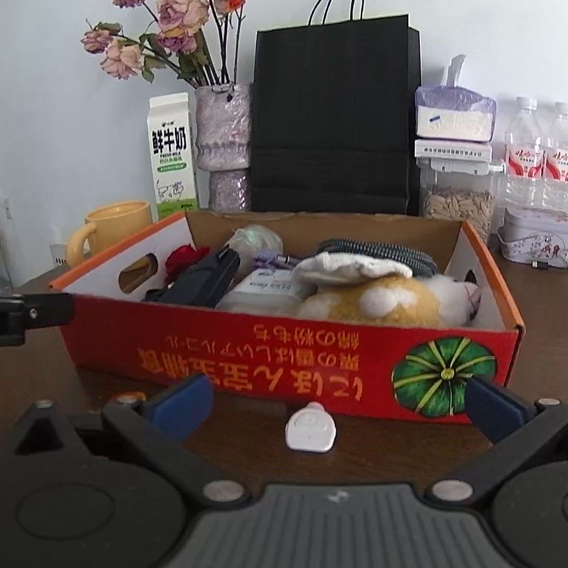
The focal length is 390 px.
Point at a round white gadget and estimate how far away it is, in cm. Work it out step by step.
Location: (311, 430)
Endpoints: (286, 424), (336, 429)
Size in the image = √((336 − 286)² + (429 − 424)²) = 50 px
True size ≈ 2.8 cm
Distance from the camera = focal length × true size / size in the image = 390 × 2.8 / 50 = 21.8 cm
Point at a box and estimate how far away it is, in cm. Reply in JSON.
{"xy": [340, 366], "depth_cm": 21.3}
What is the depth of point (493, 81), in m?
0.512
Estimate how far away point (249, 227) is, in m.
0.422
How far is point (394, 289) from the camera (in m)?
0.224
